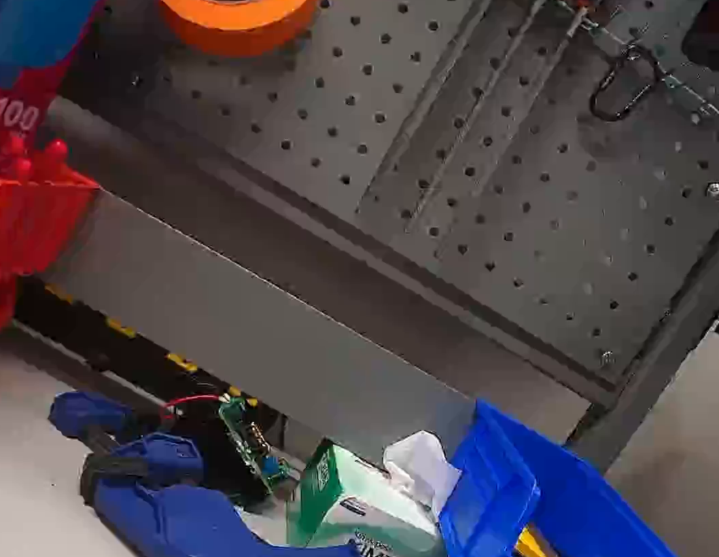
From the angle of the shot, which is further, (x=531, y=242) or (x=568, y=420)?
(x=568, y=420)

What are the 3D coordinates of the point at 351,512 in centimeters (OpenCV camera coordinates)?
(-0.5, 14.9, 41.4)

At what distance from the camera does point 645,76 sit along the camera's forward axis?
50.5 centimetres

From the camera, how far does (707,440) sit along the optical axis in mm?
659

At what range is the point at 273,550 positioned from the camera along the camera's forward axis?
36.4cm

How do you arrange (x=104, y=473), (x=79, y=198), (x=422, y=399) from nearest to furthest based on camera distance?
(x=104, y=473)
(x=79, y=198)
(x=422, y=399)

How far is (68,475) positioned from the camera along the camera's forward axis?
392 mm

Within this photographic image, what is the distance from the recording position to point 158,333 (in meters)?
0.492

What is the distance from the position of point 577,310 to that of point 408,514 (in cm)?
21.3

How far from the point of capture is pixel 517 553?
16.81 inches

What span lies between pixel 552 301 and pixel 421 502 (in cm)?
18.8

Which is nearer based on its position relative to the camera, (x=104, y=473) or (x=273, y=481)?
(x=104, y=473)

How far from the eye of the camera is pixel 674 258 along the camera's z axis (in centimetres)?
51.9

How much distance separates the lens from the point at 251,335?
0.488m

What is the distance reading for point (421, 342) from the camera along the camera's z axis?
0.568 metres

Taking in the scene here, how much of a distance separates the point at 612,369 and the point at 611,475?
20.7 cm

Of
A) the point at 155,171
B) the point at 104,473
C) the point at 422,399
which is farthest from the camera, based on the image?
the point at 155,171

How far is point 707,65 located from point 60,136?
47.5 centimetres

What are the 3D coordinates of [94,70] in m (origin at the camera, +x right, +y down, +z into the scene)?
(-0.197, -0.160, 0.505)

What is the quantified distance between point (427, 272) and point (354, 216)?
0.229 ft

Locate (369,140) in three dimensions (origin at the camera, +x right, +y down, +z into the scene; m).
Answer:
(0.007, -0.103, 0.510)

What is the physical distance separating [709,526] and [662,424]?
0.434 ft

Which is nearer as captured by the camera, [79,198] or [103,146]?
[79,198]
